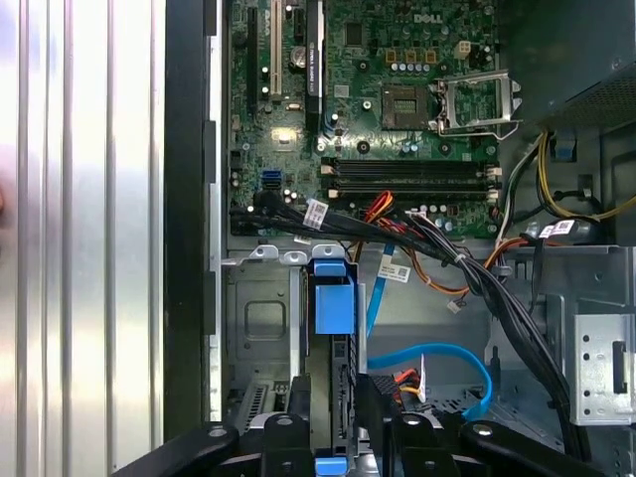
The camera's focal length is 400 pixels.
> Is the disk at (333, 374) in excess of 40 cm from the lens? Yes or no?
no
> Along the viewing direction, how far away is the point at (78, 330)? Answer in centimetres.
35.9
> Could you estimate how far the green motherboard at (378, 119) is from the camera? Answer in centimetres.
35.7
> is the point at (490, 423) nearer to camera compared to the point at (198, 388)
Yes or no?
yes
